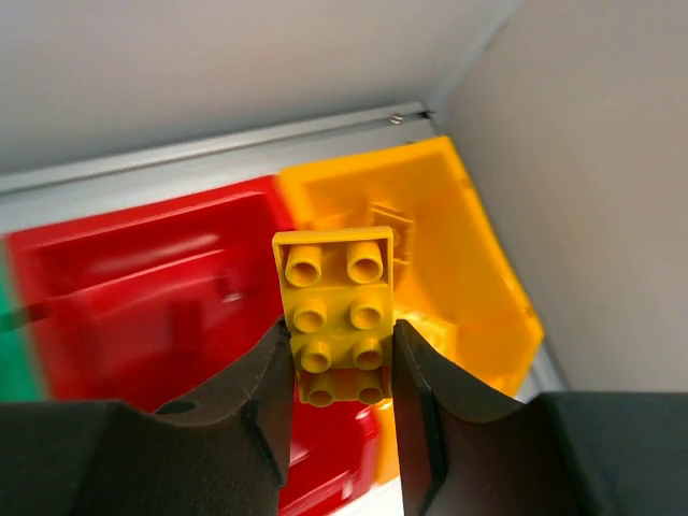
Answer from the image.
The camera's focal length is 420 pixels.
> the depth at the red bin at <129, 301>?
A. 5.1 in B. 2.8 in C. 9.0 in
C. 9.0 in
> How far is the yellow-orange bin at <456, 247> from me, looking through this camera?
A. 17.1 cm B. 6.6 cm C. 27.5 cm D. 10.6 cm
C. 27.5 cm
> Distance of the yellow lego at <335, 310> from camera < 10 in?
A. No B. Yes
B. Yes
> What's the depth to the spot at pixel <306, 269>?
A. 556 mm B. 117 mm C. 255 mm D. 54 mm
B. 117 mm
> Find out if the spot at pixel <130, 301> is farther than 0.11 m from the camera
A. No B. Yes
B. Yes
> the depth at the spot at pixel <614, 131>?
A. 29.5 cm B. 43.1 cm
A. 29.5 cm
